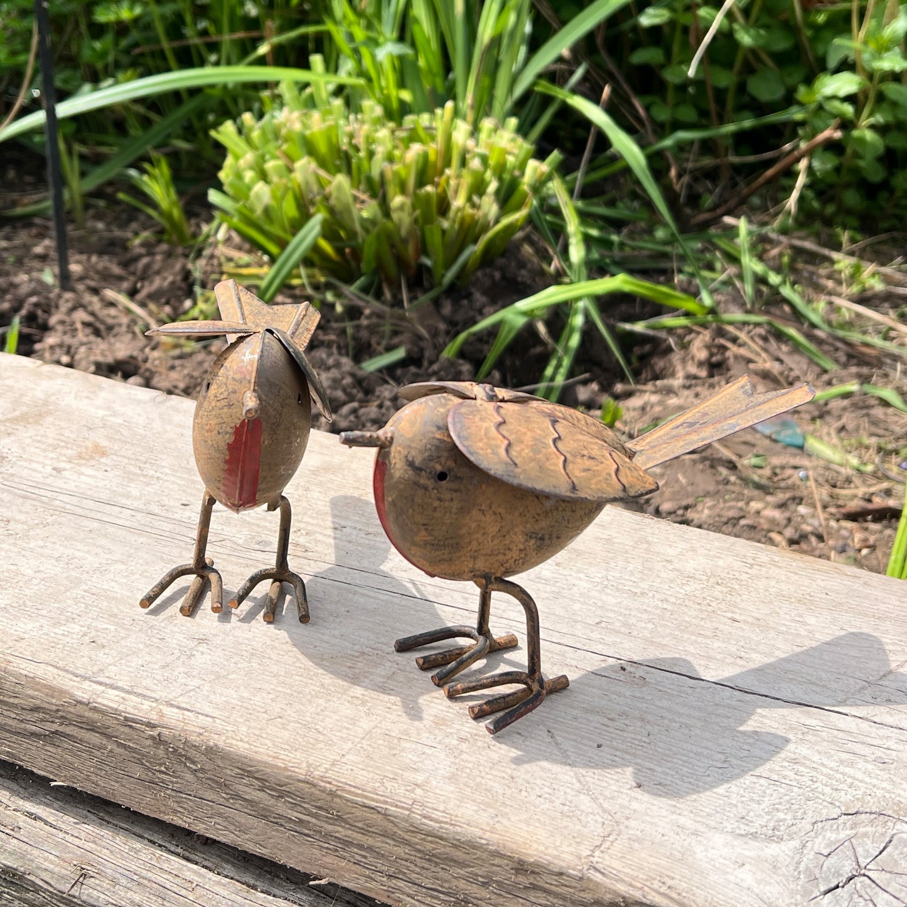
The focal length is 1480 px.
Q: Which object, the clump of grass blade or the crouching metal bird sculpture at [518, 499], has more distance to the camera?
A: The clump of grass blade
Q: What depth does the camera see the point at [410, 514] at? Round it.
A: 46 cm
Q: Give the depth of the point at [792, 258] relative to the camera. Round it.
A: 88 cm
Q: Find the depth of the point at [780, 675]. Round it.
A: 51 cm
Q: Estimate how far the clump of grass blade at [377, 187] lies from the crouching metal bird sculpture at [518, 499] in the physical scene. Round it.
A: 34 cm
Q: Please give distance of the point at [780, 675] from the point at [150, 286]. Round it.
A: 47 cm
